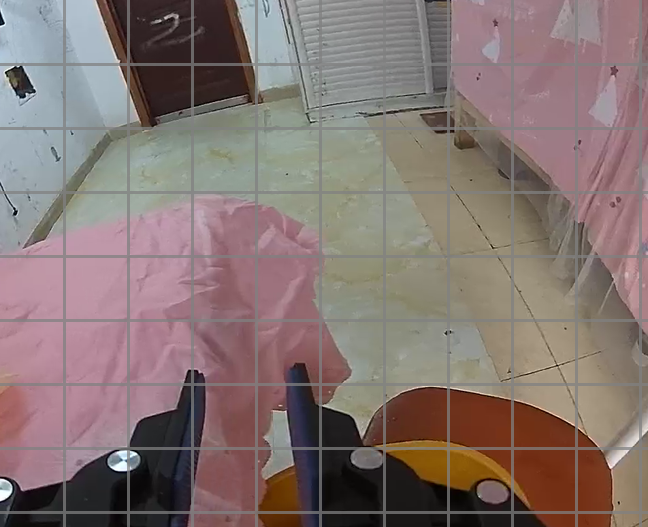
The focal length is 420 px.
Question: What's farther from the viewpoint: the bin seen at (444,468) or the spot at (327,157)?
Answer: spot at (327,157)

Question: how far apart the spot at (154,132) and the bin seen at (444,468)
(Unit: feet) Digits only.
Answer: 9.7

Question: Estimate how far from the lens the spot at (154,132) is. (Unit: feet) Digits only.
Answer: 8.8

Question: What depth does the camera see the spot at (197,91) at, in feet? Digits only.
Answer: 8.9

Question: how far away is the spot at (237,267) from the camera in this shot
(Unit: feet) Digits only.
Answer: 0.9

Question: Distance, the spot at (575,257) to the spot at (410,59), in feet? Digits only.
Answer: 5.2

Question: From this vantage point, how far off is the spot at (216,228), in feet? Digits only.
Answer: 1.0

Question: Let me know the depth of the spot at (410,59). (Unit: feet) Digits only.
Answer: 7.2

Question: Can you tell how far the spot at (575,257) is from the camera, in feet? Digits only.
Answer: 3.6

